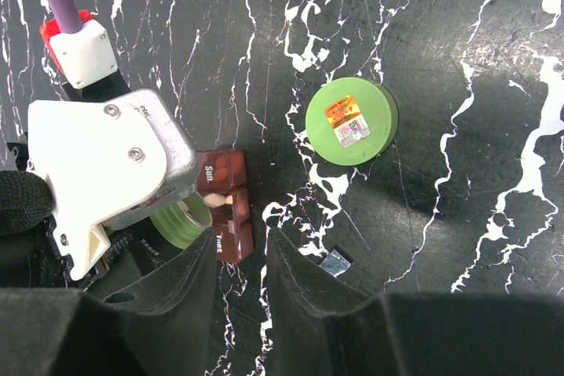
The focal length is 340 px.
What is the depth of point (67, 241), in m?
0.139
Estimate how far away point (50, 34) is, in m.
0.108
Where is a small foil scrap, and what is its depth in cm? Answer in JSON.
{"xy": [337, 262], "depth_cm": 22.6}
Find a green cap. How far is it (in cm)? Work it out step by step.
Location: (351, 120)
Edge pixels: (305, 121), (397, 121)
Size in the image = 397 − 305 = 92 px
Physical size ≈ 5.0 cm
Depth = focal length × physical size / size in the image = 340 × 5.0 / 92 = 18.5 cm
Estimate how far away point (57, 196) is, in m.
0.129
